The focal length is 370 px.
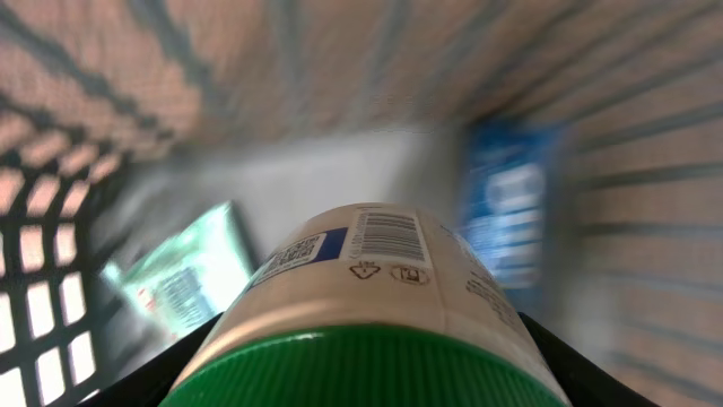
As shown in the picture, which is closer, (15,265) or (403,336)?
(403,336)

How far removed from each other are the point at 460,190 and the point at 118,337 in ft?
0.838

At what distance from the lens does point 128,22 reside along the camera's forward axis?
0.344 feet

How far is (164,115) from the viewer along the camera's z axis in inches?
6.86

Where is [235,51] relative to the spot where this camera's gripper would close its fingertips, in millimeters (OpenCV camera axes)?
(-45, -88, 36)

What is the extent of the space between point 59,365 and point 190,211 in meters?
0.108

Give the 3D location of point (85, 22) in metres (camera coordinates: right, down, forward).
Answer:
(-0.078, -0.051, 0.102)

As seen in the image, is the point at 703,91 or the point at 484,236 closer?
the point at 703,91

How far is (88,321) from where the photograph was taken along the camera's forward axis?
0.725 feet

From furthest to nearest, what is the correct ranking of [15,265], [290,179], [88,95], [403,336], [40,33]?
[290,179]
[15,265]
[88,95]
[40,33]
[403,336]

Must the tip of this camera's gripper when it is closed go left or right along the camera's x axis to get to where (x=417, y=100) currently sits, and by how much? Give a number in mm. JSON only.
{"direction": "right", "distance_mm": 32}

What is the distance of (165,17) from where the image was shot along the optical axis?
0.349 feet

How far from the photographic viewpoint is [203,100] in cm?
16.6

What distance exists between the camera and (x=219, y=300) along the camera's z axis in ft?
0.756

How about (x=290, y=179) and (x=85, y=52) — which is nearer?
(x=85, y=52)

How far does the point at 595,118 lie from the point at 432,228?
0.236 m

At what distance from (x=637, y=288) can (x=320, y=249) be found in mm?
277

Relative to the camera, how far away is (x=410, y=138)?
0.277 metres

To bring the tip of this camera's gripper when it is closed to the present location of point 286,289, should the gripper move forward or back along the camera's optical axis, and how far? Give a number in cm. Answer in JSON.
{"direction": "back", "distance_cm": 2.9}

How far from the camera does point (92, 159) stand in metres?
0.201

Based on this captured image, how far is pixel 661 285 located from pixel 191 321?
0.307m

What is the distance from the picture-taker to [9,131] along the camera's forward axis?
0.149 m

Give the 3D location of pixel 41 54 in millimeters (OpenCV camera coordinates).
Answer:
(-100, -46, 112)

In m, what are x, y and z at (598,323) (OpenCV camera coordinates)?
(0.186, 0.095, 0.289)

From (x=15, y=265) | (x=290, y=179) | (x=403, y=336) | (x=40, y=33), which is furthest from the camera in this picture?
(x=290, y=179)

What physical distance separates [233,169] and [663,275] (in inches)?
11.69

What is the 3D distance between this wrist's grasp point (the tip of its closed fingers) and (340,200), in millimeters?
177
